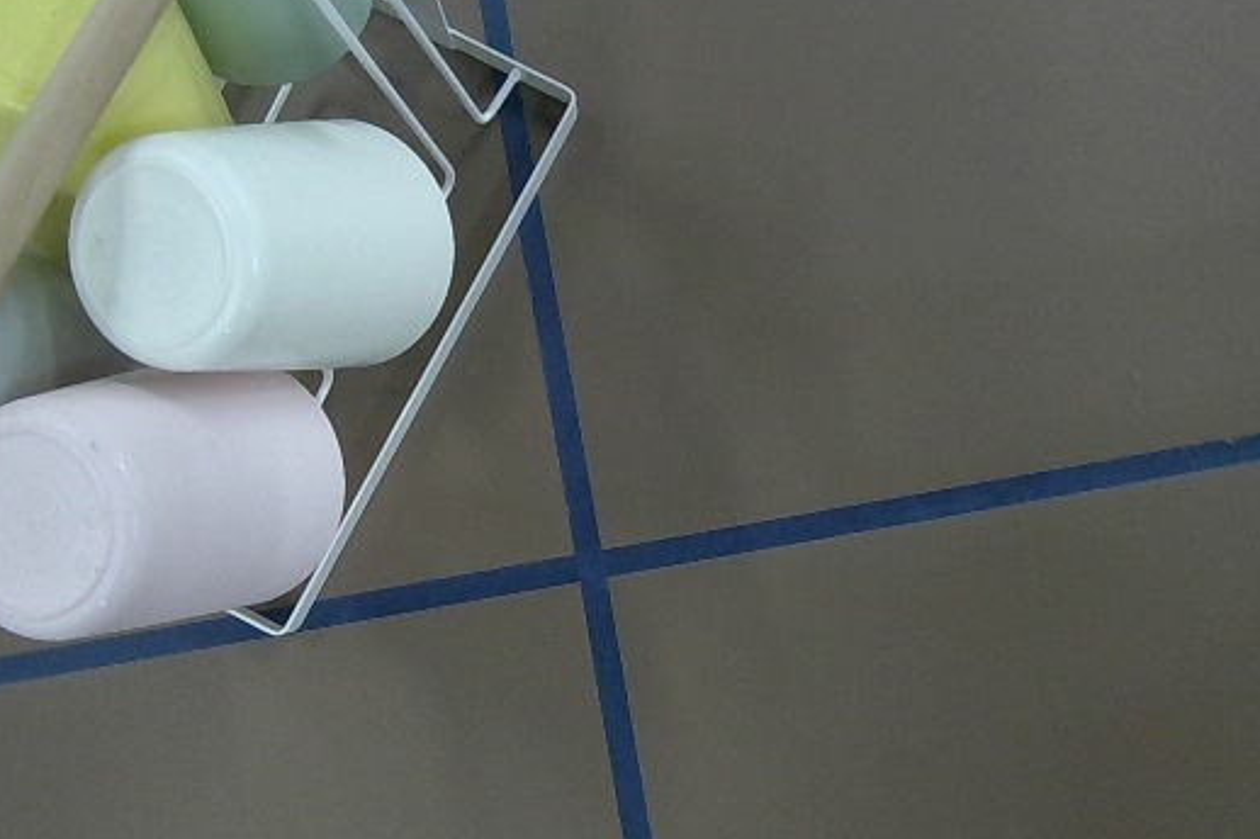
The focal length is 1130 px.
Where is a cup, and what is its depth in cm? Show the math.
Pixel: (127, 502)
Edges: (114, 377), (169, 621)
Size in pixels = √((169 - 114)² + (621 - 377)²) = 250 px
True size ≈ 6.2 cm
Distance = focal length × true size / size in pixels = 1130 × 6.2 / 250 = 28.0 cm
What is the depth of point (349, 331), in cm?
30.6
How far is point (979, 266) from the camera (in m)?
0.419
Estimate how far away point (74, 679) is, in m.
0.415
